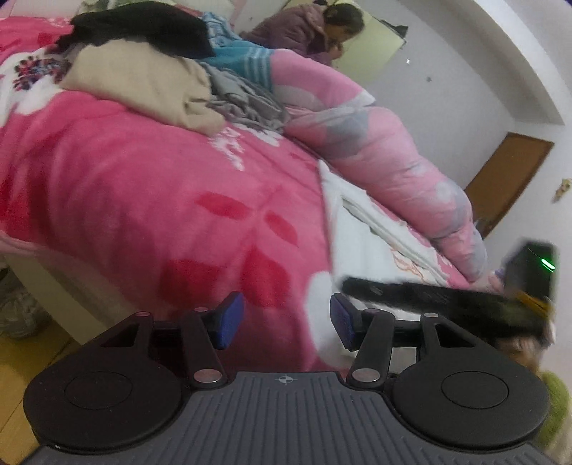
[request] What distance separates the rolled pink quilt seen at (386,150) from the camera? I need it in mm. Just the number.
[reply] 759
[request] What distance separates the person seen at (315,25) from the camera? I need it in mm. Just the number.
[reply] 830
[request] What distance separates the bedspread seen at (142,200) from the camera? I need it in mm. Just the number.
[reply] 184
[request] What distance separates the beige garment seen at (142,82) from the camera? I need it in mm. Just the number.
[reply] 264
